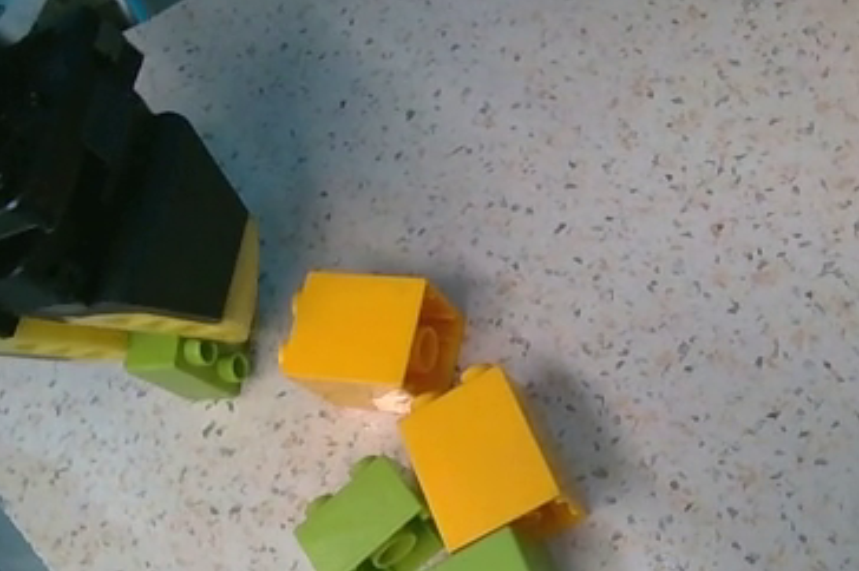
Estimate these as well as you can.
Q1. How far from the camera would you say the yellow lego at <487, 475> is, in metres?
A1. 0.228 m

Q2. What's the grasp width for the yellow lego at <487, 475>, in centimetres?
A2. 3.2 cm

